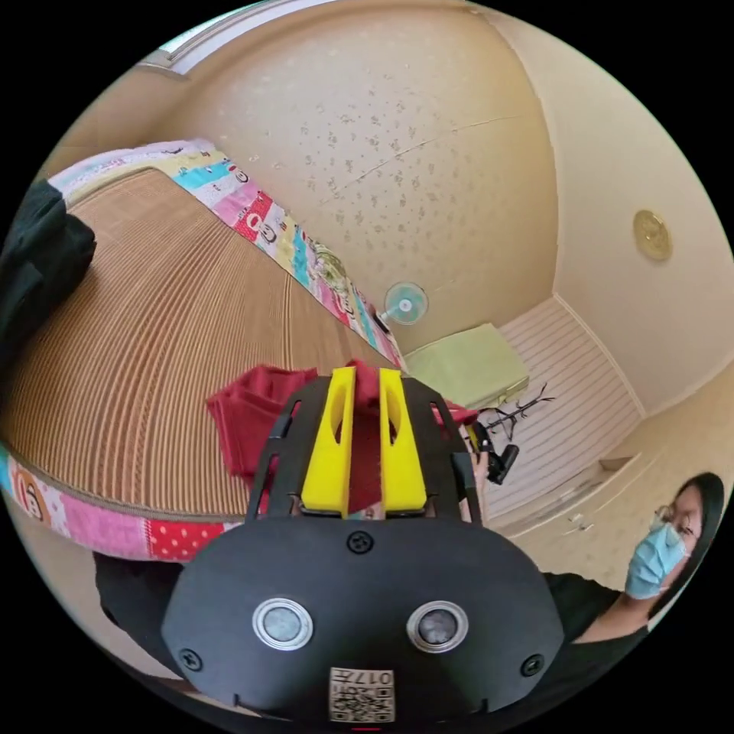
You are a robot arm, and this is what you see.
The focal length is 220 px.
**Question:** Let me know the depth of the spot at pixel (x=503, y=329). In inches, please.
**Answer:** Maybe 103 inches.

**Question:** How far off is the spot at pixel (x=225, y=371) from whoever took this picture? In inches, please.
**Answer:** 14 inches from the camera.

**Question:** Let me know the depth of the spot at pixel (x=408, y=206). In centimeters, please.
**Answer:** Maybe 128 centimeters.

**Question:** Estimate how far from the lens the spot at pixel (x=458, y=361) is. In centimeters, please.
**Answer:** 244 centimeters.

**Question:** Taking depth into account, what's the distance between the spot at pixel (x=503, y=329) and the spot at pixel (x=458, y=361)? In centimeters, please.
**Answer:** 94 centimeters

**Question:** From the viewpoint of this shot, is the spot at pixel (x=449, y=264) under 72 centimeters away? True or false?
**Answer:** False.

